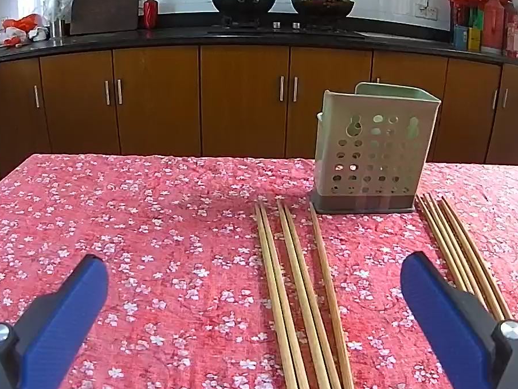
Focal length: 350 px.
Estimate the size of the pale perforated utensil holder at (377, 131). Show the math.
True size ≈ 15.5 cm
Opposite edges: (370, 212), (381, 84)
Apparent size = sqrt((381 - 370)^2 + (212 - 84)^2) = 128 px
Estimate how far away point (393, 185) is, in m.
0.39
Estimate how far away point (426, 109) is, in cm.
35.2
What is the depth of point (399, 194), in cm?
39.8
